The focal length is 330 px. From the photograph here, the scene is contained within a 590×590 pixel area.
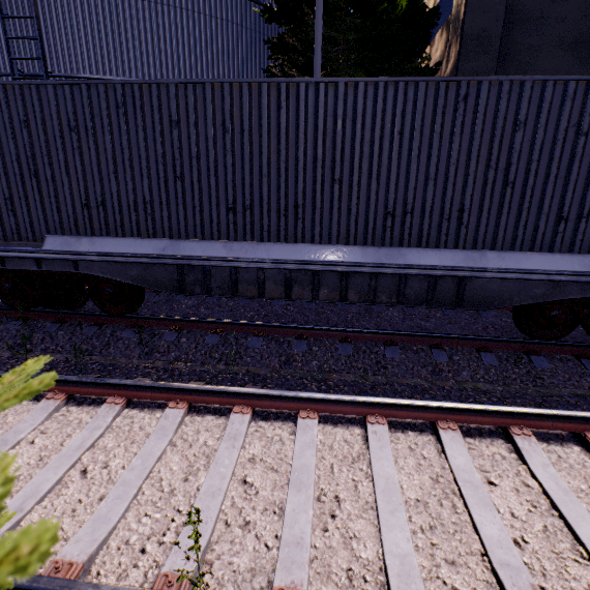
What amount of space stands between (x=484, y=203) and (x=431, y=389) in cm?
286

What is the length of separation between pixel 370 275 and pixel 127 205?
13.7 feet

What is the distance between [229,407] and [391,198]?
376 centimetres

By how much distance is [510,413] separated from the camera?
3.70m

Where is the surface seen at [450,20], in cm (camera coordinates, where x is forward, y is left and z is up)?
(908, -446, 785)

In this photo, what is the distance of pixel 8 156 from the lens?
18.1 ft

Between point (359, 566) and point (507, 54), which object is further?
point (507, 54)

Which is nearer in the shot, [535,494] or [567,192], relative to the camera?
[535,494]

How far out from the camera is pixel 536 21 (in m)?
7.74

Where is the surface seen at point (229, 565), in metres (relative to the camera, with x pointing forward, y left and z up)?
(2.46, 0.47, -1.93)

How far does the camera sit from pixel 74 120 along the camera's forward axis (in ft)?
17.0

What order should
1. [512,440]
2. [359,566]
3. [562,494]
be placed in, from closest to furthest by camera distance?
[359,566]
[562,494]
[512,440]

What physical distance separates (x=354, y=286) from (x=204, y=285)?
2537mm

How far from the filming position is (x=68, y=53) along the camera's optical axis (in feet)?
32.1

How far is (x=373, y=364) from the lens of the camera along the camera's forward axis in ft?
17.3

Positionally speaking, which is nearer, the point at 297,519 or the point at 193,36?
the point at 297,519

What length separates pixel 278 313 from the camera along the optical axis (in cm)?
716

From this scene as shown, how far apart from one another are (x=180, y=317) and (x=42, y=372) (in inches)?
84.7

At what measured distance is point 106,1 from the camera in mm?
9543

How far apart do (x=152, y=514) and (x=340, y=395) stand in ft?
6.91

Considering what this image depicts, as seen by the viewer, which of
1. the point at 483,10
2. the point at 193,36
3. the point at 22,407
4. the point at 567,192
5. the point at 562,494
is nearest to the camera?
the point at 562,494

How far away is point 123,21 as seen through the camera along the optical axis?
32.1 ft

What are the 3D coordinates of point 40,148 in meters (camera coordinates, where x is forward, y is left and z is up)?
(5.39, 4.14, 2.40)
